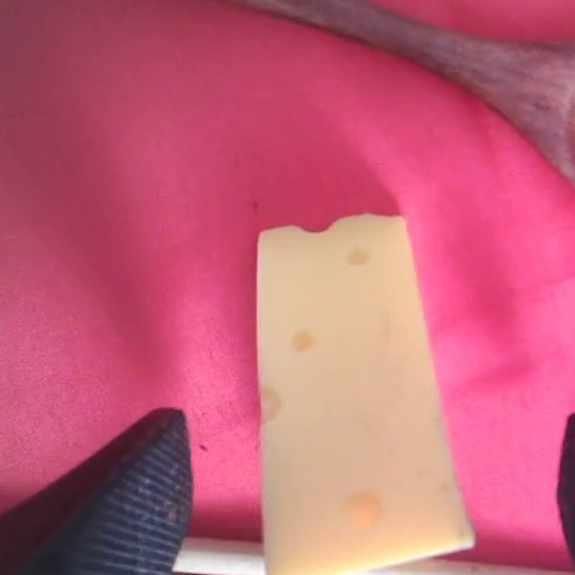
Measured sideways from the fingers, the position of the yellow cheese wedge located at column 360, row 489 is 0.4 cm left.
